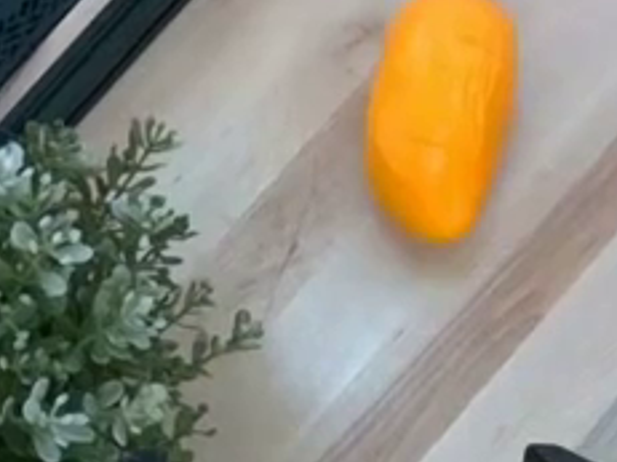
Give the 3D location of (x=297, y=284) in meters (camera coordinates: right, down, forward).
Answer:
(-0.005, 0.025, 0.389)

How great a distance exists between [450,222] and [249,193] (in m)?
0.102

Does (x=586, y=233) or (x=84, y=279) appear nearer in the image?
(x=84, y=279)

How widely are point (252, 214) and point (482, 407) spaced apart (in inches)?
5.27

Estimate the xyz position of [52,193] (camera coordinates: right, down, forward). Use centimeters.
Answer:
(-6.6, -0.9, 22.1)

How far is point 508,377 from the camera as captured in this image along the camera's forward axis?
366 millimetres

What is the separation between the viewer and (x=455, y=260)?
1.260 ft

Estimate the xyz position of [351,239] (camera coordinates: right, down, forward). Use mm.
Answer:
(19, 5, 392)

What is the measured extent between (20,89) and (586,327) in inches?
11.20

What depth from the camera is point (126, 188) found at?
10.39 inches

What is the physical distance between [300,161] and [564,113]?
0.392 feet

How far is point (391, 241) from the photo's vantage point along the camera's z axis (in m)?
0.390

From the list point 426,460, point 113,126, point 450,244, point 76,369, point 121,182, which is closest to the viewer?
point 76,369

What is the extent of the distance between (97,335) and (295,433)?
0.551 feet

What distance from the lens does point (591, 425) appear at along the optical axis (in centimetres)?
35.6

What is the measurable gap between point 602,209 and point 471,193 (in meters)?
0.071

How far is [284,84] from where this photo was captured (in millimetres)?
419

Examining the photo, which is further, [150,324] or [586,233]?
[586,233]

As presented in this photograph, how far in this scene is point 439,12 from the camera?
1.221 feet

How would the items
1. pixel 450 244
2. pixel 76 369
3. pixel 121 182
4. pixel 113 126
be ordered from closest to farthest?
1. pixel 76 369
2. pixel 121 182
3. pixel 450 244
4. pixel 113 126

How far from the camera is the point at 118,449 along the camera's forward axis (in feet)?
0.712

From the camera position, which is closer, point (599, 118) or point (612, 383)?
point (612, 383)

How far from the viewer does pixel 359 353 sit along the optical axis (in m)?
0.376
